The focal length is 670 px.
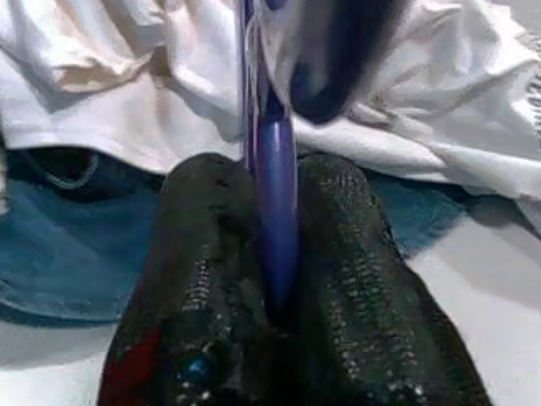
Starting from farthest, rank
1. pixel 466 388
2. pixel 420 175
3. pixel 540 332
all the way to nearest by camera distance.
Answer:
1. pixel 420 175
2. pixel 540 332
3. pixel 466 388

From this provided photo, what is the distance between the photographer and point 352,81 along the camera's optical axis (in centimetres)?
6.2

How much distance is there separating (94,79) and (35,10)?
0.138 ft

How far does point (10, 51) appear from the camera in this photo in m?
0.31

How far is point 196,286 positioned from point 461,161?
0.30 m

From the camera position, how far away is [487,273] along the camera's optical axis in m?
0.33

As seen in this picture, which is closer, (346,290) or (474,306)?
(346,290)

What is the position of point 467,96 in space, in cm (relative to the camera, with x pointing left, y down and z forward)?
(-10.3, -5.7, 35.1)

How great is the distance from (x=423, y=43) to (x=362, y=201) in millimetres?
299

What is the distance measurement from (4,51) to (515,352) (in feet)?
0.88

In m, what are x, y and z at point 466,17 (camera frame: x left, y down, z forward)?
(-0.103, -0.098, 0.348)

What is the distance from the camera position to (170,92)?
34.5 cm

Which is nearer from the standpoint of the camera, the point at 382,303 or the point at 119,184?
the point at 382,303

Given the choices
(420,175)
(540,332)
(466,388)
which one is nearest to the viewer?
(466,388)

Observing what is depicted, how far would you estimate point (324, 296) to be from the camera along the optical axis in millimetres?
66

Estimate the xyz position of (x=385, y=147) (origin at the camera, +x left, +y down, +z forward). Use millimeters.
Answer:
(-61, -30, 356)

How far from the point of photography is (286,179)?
7.9 cm

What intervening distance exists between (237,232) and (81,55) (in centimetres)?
24.7

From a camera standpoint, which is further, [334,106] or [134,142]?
[134,142]

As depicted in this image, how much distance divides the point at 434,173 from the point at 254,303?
305mm

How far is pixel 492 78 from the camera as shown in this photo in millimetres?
342

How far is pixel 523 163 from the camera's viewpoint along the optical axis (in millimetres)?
328

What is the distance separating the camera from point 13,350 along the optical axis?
0.889 feet
